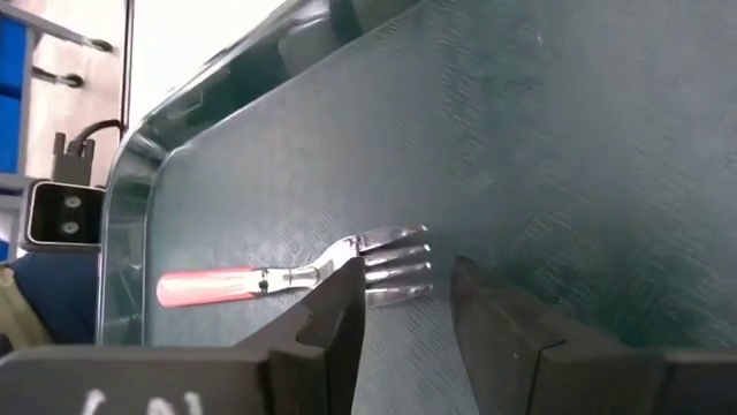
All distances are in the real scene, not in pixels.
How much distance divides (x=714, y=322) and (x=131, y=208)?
0.983 ft

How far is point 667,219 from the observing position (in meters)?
0.095

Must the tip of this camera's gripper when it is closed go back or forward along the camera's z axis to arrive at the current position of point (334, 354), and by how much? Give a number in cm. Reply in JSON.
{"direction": "back", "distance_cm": 4.3}

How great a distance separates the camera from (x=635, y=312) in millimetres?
96

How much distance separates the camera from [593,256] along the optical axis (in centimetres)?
10.3

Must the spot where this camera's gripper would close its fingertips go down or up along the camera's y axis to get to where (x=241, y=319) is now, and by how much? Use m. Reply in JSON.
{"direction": "down", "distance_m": 0.037}

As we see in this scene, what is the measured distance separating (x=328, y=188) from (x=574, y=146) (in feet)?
0.314

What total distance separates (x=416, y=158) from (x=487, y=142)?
0.088 ft

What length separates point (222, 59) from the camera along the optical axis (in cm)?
19.7

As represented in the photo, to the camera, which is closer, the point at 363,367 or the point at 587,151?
the point at 587,151

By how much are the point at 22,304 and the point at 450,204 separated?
3.116 ft

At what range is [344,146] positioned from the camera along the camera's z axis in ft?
0.531

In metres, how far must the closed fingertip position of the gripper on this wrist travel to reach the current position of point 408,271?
0.027

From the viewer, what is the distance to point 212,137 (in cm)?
22.5

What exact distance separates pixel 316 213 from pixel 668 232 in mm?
123

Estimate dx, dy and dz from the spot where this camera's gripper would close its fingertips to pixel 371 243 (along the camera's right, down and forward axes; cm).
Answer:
(-1.0, -0.5, 3.5)

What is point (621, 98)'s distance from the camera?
0.104 meters

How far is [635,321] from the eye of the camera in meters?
0.096

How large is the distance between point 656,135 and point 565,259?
4.0cm

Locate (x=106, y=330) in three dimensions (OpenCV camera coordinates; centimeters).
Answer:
(-17.0, 7.8, 23.9)

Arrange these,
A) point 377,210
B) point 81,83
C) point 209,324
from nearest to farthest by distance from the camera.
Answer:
point 377,210, point 209,324, point 81,83

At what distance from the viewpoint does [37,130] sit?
2740 millimetres

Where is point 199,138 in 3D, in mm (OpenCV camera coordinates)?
(-107, -44, 234)

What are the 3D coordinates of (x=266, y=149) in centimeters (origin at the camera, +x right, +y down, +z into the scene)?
(-5.3, -3.1, 19.3)

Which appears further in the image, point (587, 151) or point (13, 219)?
point (13, 219)

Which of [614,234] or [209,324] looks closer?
[614,234]

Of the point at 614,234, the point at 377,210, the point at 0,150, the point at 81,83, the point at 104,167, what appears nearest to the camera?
the point at 614,234
